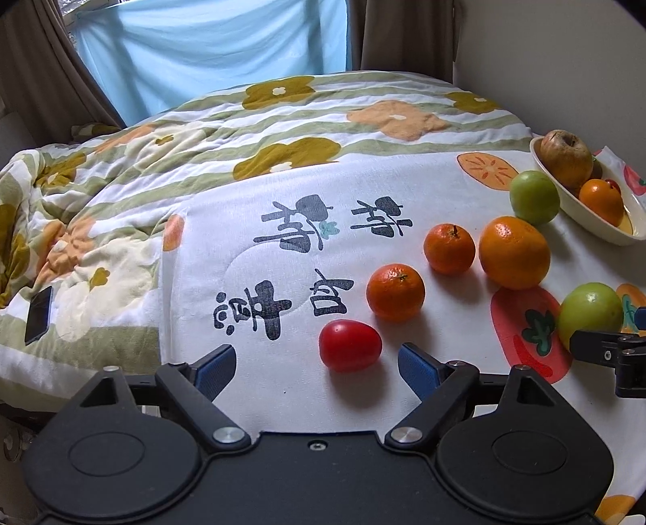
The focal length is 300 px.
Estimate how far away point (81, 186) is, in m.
0.674
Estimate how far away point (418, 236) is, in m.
0.235
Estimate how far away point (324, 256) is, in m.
0.228
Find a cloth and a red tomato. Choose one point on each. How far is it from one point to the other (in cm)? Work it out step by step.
Cloth: at (153, 55), depth ~ 95.9 cm
Red tomato: at (348, 345), depth ~ 15.8 cm
Difference across the image ~ 134.7 cm
Depth difference = 95.9 - 15.8 = 80.1 cm
Distance = sqrt(difference across the image**2 + depth difference**2) = sqrt(134.7**2 + 80.1**2) = 156.7 cm
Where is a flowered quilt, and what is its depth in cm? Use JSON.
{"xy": [86, 212], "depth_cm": 64.1}
